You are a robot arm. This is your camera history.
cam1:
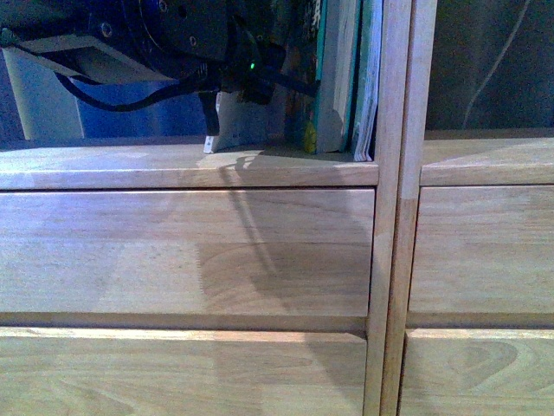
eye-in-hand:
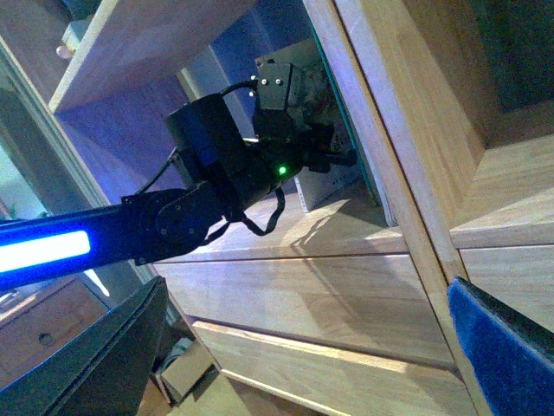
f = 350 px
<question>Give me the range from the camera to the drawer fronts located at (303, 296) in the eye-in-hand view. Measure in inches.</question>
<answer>Roughly 17.2 in.</answer>
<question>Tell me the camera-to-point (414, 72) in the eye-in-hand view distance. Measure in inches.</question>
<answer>Roughly 10.4 in.</answer>
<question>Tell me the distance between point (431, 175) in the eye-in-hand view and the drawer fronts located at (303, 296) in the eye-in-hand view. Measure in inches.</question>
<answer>Roughly 9.3 in.</answer>
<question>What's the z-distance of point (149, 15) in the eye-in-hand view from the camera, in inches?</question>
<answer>Roughly 15.6 in.</answer>
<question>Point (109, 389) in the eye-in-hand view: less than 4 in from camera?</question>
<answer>Yep.</answer>
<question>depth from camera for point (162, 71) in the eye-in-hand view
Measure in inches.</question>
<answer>Roughly 26.0 in.</answer>
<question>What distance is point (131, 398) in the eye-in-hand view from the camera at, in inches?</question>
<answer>Roughly 3.2 in.</answer>
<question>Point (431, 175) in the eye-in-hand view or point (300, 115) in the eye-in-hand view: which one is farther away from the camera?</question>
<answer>Point (300, 115) in the eye-in-hand view.</answer>
